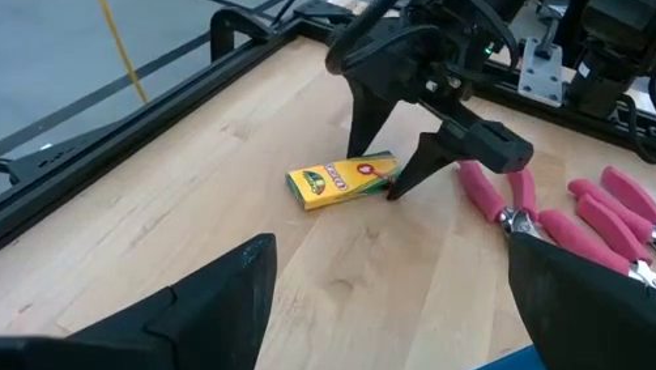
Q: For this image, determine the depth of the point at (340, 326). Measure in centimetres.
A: 26.2 centimetres.
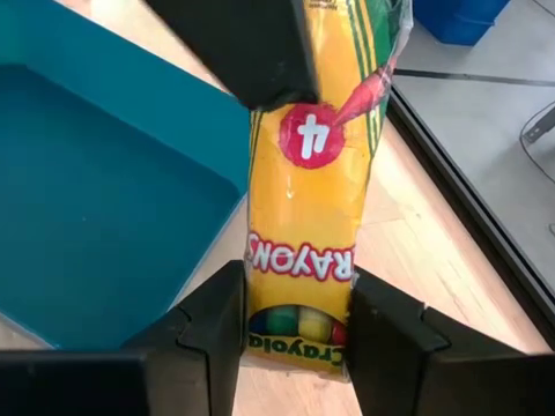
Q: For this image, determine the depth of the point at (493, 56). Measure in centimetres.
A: 298.9 centimetres.
